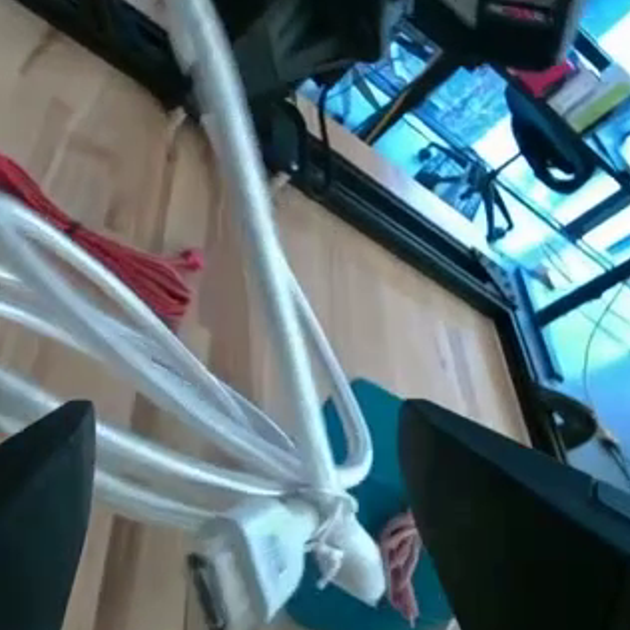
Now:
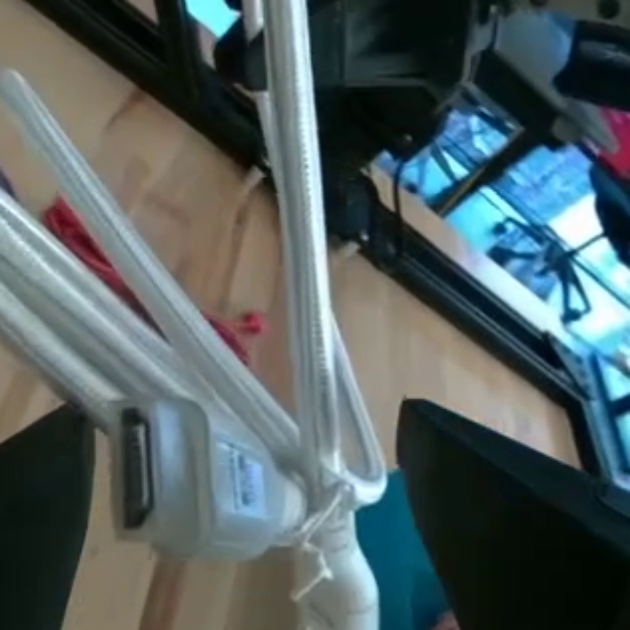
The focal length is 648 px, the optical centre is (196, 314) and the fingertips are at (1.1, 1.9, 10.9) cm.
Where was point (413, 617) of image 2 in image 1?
[369, 520]
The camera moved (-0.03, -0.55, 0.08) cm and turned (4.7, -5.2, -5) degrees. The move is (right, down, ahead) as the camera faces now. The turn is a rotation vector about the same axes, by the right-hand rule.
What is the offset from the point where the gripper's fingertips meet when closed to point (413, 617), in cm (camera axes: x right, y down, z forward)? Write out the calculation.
Same point in image 1: (369, 520)
Lens distortion: small, but there's too little parallax to triangulate reliably
Depth by eye ≈ 28.7 cm
Right of the camera = (x - centre x) * depth / focal length = (413 - 196) * 28.7 / 648 = 9.6 cm
Down from the camera = (y - centre y) * depth / focal length = (617 - 314) * 28.7 / 648 = 13.4 cm
From the fingertips = (right, down, depth) - fingertips = (9.6, 13.4, 28.7) - (1.1, 1.9, 10.9) = (8.5, 11.5, 17.8) cm
Would closing now pinch that exact spot? no
